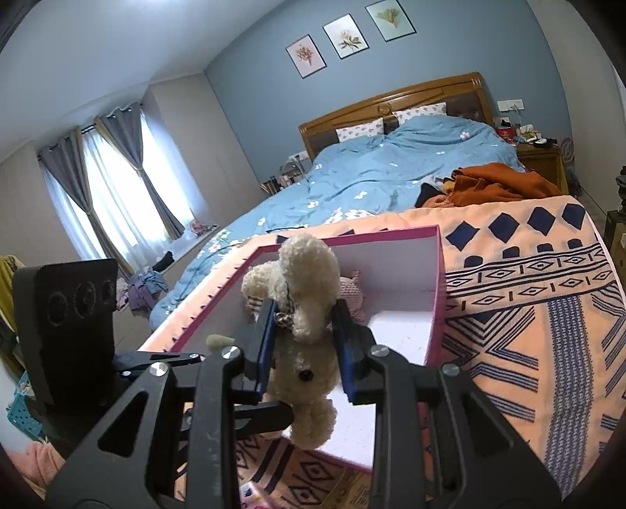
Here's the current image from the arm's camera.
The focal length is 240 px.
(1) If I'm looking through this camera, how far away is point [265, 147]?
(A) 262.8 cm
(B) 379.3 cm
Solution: A
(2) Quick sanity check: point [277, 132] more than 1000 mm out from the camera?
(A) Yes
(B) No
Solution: A
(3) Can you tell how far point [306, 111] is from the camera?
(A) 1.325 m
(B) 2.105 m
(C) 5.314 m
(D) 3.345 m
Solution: B
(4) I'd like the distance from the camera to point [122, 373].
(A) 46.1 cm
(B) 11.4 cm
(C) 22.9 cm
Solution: B
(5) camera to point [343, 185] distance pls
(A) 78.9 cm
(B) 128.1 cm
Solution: B
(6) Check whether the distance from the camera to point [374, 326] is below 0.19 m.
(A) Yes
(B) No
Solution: B
